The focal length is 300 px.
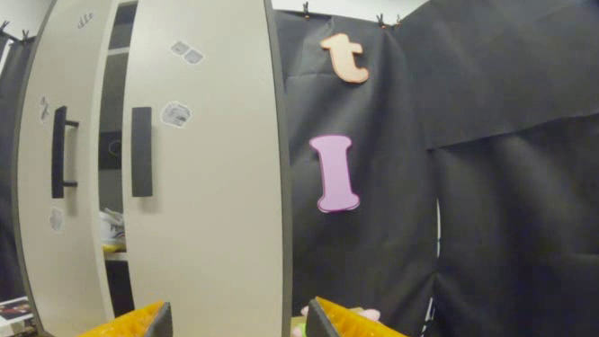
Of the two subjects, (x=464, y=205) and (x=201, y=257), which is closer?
(x=201, y=257)

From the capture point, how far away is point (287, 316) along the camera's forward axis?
45.4 cm

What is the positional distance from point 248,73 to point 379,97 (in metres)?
0.85

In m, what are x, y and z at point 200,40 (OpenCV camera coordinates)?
(-0.163, -0.267, 0.450)

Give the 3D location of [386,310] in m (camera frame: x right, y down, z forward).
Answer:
(0.402, 0.649, 1.036)

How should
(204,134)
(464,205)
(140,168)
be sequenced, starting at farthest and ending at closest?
(464,205)
(204,134)
(140,168)

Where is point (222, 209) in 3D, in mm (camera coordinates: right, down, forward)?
(-119, 73, 430)

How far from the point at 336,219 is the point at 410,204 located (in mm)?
329

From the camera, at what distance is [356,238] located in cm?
106.3

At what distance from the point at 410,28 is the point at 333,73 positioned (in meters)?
0.52

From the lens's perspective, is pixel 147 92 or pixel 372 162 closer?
pixel 147 92

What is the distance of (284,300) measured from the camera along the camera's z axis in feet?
1.50

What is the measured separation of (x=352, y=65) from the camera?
1208mm

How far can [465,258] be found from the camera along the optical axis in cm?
93.9

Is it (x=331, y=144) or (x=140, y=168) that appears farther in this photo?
(x=331, y=144)

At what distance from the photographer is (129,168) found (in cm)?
36.1

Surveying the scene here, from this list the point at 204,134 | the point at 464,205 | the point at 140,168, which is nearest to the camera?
the point at 140,168

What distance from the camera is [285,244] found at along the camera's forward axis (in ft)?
1.54

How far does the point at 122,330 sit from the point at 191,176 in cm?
34.4

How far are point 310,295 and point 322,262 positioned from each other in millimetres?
151

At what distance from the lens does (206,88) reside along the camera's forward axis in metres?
0.44

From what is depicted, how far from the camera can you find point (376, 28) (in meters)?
1.30

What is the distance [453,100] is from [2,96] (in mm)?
1831
